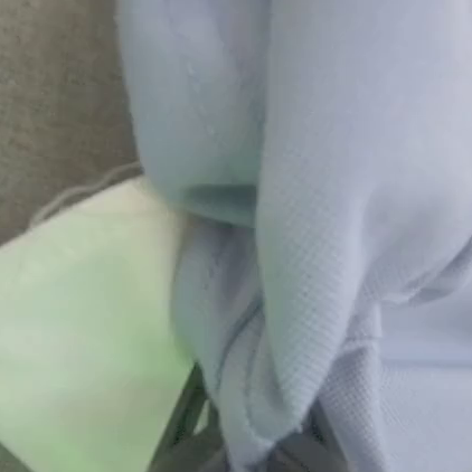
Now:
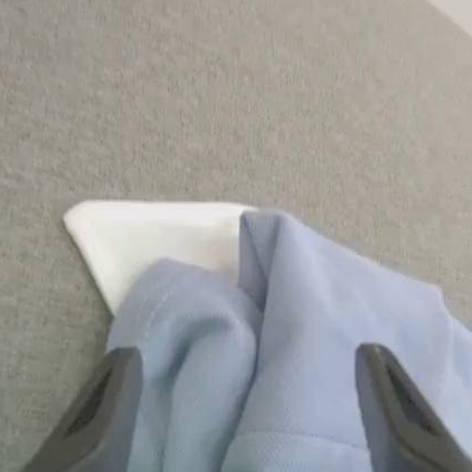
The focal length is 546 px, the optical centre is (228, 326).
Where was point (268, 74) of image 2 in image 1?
out of view
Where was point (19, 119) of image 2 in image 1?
out of view
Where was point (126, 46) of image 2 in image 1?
out of view
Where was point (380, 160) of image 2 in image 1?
out of view
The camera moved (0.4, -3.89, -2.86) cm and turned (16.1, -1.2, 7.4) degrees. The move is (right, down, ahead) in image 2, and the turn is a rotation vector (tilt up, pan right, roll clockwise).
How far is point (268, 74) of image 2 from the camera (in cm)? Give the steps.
In image 1: out of view, so can't triangulate
Depth by eye ≈ 23.8 cm
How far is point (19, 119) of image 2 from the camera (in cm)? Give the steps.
In image 1: out of view, so can't triangulate
Depth by eye ≈ 16.5 cm
